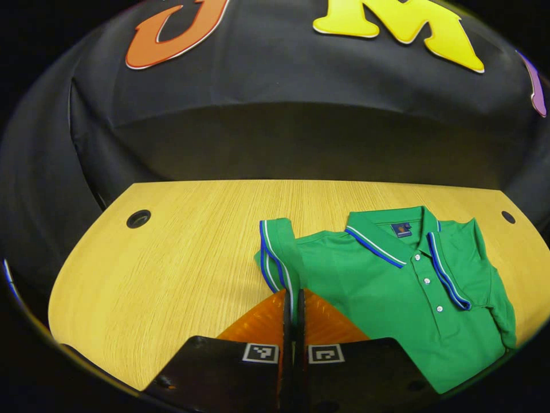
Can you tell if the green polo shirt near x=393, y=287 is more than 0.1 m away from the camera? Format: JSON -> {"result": true}
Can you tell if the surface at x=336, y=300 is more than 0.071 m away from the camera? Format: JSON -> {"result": true}
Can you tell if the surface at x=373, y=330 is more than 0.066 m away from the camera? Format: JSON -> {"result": true}
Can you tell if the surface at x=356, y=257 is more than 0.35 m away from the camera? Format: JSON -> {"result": false}
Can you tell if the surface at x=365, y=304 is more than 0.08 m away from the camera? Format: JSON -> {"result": true}
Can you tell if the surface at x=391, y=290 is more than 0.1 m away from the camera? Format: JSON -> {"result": true}
